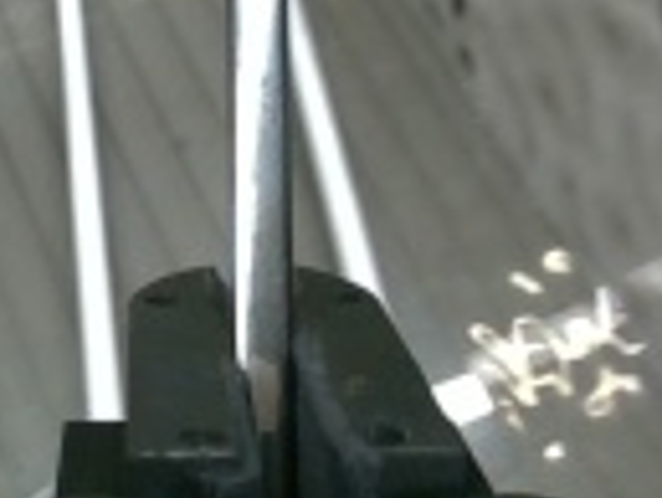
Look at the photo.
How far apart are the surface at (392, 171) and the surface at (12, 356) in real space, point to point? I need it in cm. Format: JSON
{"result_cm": 7.9}
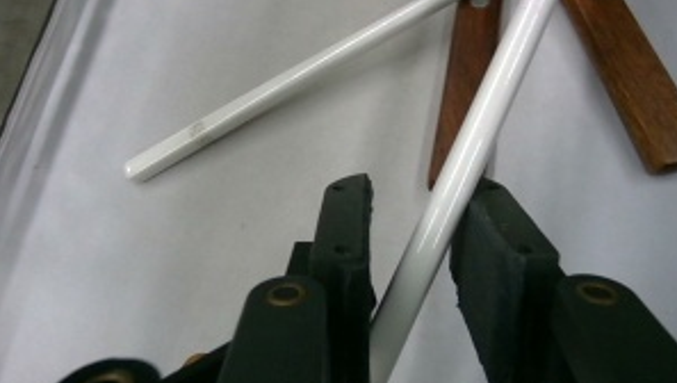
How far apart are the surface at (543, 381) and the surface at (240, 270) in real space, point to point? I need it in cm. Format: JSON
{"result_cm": 10.8}
